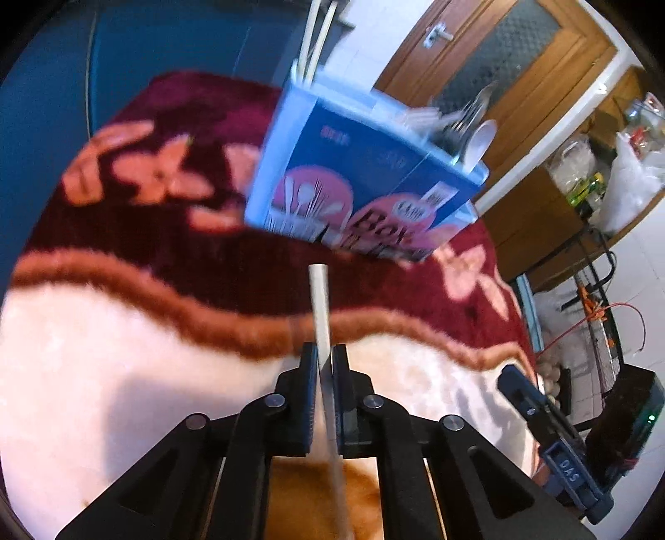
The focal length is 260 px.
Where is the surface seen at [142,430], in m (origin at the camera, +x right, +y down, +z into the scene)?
(-0.094, 0.075, 0.089)

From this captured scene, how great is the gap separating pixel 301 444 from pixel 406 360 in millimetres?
132

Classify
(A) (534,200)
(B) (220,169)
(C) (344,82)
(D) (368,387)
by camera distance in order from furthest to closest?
(A) (534,200), (B) (220,169), (C) (344,82), (D) (368,387)

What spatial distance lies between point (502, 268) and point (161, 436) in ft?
3.85

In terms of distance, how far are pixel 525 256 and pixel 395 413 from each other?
3.521 feet

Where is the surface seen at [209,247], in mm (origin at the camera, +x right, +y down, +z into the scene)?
(-77, -24, 154)

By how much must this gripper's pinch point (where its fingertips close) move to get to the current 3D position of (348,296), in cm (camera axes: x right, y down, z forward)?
(1.5, -2.6, 5.4)

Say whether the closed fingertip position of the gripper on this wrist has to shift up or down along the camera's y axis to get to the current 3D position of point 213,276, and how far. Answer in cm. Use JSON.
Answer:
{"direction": "up", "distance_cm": 4.0}

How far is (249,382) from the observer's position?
0.13 meters

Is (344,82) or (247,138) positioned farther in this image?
(247,138)

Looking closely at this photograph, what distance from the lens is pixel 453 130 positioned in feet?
0.55

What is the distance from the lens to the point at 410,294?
0.21 metres

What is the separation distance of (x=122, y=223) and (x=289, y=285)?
129mm

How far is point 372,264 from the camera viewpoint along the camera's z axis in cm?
21.3

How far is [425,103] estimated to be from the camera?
1000 mm

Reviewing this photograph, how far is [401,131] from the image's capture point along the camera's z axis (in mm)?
113

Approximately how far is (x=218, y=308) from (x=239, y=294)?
1.6cm

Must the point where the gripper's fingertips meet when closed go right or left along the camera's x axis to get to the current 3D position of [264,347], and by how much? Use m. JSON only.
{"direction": "left", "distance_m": 0.036}

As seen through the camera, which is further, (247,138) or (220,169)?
(247,138)

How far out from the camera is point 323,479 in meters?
0.12

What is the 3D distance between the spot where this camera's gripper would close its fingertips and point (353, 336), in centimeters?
4.3

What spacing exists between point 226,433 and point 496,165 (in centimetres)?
157.2

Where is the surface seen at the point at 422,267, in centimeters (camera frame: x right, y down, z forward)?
(9.5, -1.6, 24.3)

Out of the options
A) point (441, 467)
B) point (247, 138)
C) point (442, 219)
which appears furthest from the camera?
point (247, 138)

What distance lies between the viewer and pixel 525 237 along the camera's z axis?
0.83 m

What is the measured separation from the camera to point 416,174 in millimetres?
135

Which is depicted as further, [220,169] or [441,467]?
[220,169]
